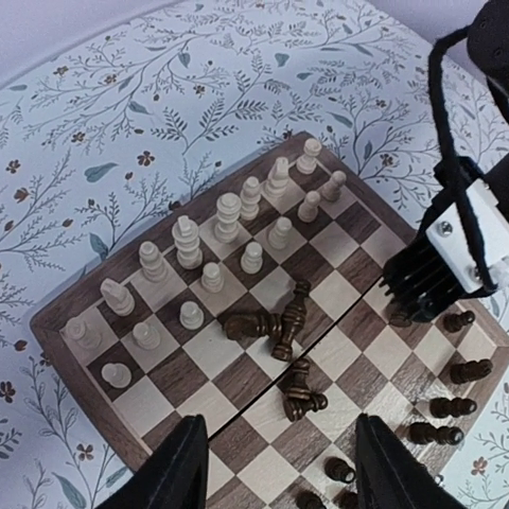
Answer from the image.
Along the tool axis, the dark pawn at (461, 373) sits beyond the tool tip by 5 inches.
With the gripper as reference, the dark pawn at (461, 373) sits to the right.
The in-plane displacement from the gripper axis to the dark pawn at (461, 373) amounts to 5 inches right and 4 inches down.
